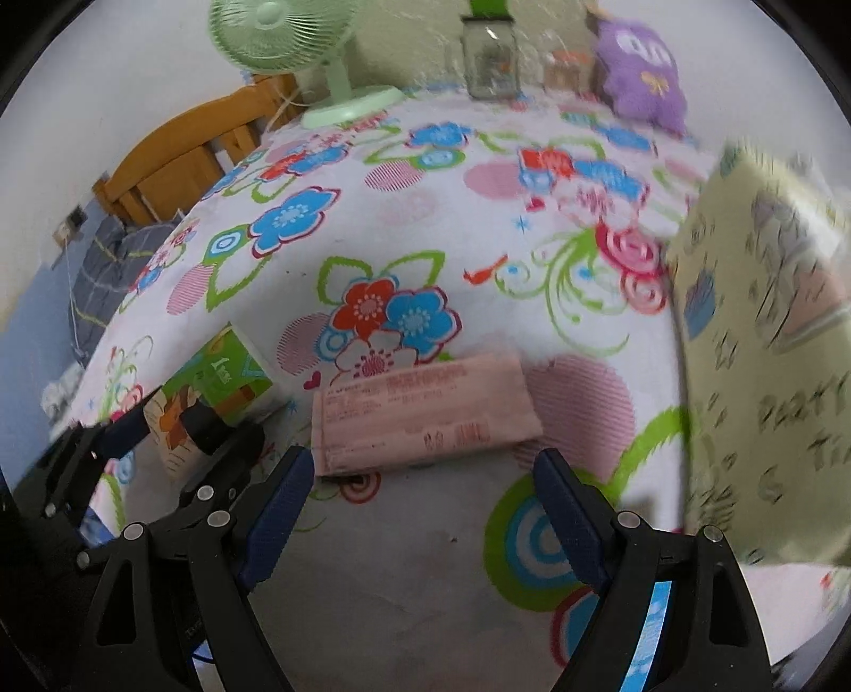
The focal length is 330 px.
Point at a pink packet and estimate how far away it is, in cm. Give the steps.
Position in the image: (426, 415)
Endpoints: (312, 435), (529, 393)
Size in pixels = √((529 − 312)² + (435 − 393)²) = 221 px
Real size ≈ 9.3 cm
Distance from the camera = focal length × real size ÷ size in pixels = 330 × 9.3 ÷ 221 = 13.9 cm
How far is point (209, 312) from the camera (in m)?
0.20
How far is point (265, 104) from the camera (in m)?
0.45
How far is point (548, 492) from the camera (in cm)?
9.8
